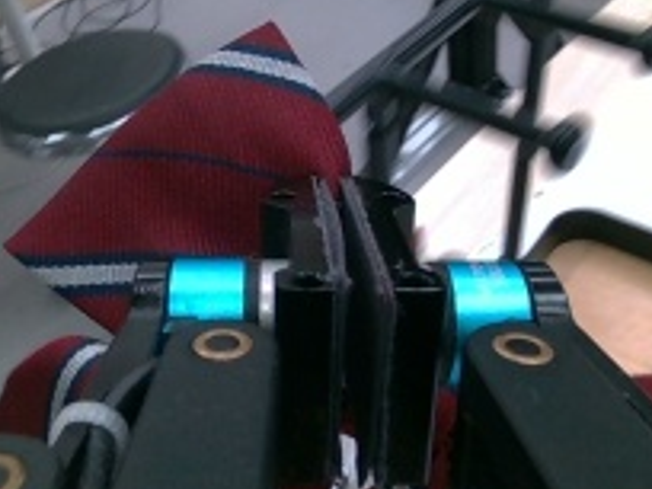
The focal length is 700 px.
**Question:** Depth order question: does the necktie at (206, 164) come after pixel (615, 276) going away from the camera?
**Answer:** No.

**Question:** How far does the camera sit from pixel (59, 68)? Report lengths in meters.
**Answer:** The depth is 1.069 m.

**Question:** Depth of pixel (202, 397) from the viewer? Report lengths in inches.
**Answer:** Roughly 2.5 in.

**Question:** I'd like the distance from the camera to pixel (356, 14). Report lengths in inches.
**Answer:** 75.7 in or so.

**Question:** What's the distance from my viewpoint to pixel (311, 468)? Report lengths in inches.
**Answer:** Maybe 3.4 in.

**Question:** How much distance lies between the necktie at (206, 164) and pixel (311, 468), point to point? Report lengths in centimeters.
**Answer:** I'd say 6.1 cm.

